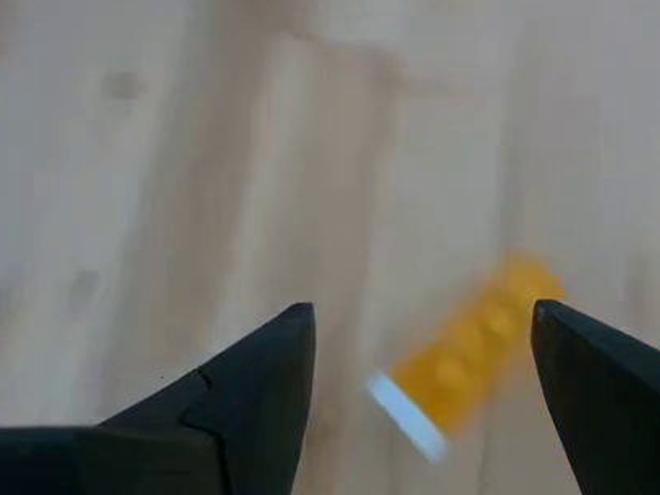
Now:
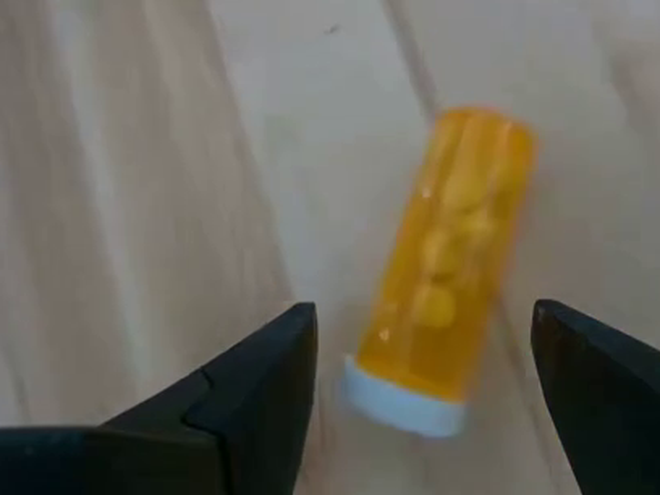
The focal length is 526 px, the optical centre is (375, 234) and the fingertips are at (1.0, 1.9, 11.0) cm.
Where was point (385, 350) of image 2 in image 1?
[412, 379]
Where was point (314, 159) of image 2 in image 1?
[410, 241]
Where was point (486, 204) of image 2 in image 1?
[512, 324]
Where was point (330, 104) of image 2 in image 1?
[438, 210]
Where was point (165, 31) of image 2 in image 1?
[357, 106]
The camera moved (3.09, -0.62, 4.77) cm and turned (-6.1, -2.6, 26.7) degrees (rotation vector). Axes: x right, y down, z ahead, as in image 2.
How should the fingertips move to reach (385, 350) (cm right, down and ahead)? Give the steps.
Same point in image 1: (412, 379)
Lens distortion: small
Without the rotation = (412, 379) rotated by (6.1, 2.6, -26.7) degrees = (482, 286)
Disparity in x = 482 - 385 = 97 px
Pixels from centre = 482 - 375 = 107 px
Depth = (focal length * move right - pixels from centre * move ahead) / disparity = (526 * 3.09 - 107 * 4.77) / 97 = (1625.34 - 510.39) / 97 = 1114.95 / 97 = 11.5 cm
Right of the camera = (x - centre x) * depth / focal length = (385 - 375) * 11.5 / 526 = 0.2 cm
Down from the camera = (y - centre y) * depth / focal length = (350 - 234) * 11.5 / 526 = 2.5 cm
From the fingertips = (right, down, depth) - fingertips = (0.2, 2.5, 11.5) - (1.0, 1.9, 11.0) = (-0.8, 0.6, 0.5) cm
Between the fingers? yes
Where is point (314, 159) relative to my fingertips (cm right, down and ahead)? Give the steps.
Same point in image 1: (410, 241)
Lens distortion: small
Without the rotation = (410, 241) rotated by (6.1, 2.6, -26.7) degrees = (420, 165)
Disparity in x = 420 - 314 = 106 px
Pixels from centre = 420 - 375 = 45 px
Depth = (focal length * move right - pixels from centre * move ahead) / disparity = (526 * 3.09 - 45 * 4.77) / 106 = (1625.34 - 214.65) / 106 = 1410.69 / 106 = 13.3 cm
Right of the camera = (x - centre x) * depth / focal length = (314 - 375) * 13.3 / 526 = -1.5 cm
Down from the camera = (y - centre y) * depth / focal length = (159 - 234) * 13.3 / 526 = -1.9 cm
From the fingertips = (right, down, depth) - fingertips = (-1.5, -1.9, 13.3) - (1.0, 1.9, 11.0) = (-2.5, -3.8, 2.3) cm
Between the fingers? no
